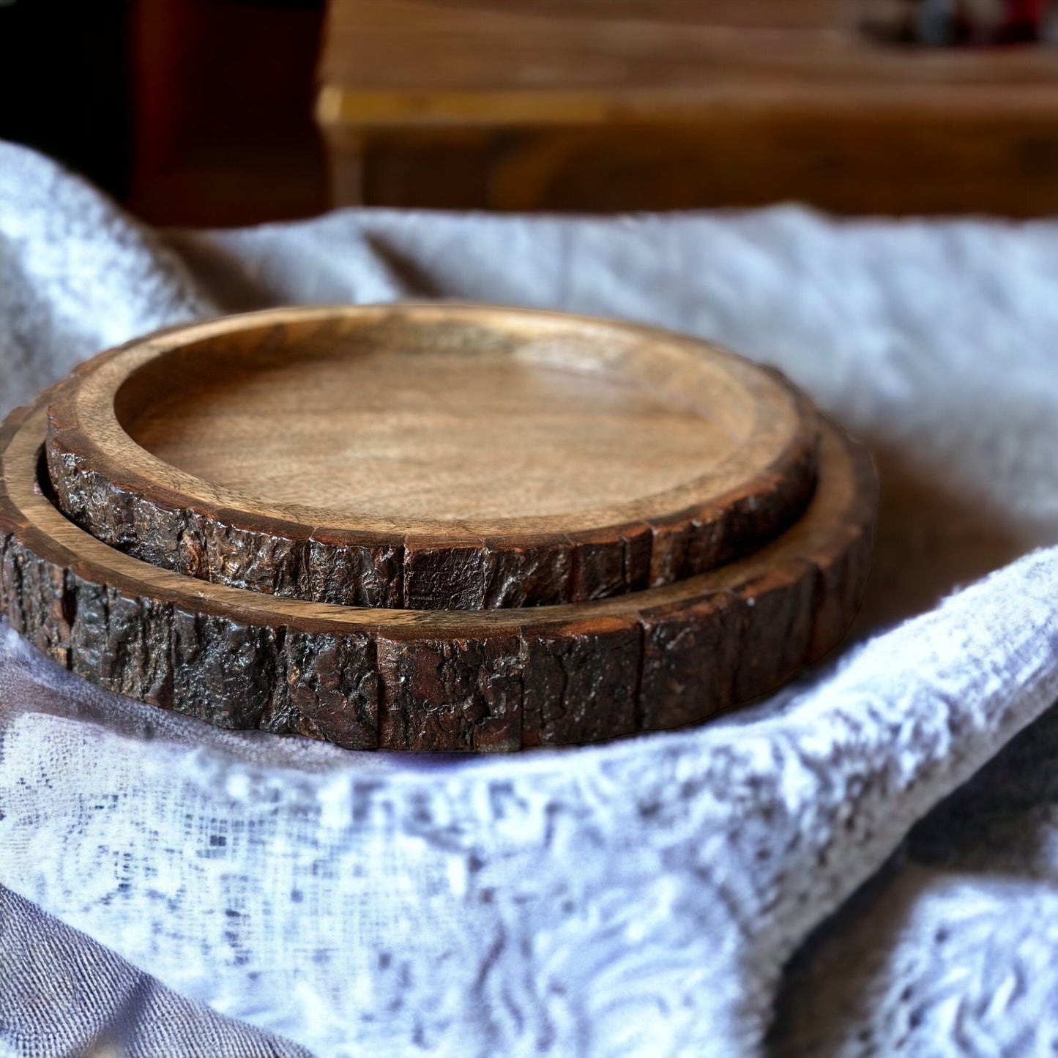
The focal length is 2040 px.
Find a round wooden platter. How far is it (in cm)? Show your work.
Pixel: (428, 453)
Edge pixels: (47, 447), (815, 463)
Size in the image = √((815 - 47)² + (463 - 447)²) = 768 px
Real size ≈ 26.0 cm
Depth = focal length × real size / size in the image = 2040 × 26.0 / 768 = 69.1 cm
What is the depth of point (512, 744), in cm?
59.3
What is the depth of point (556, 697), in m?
0.588
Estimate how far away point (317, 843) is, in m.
0.564
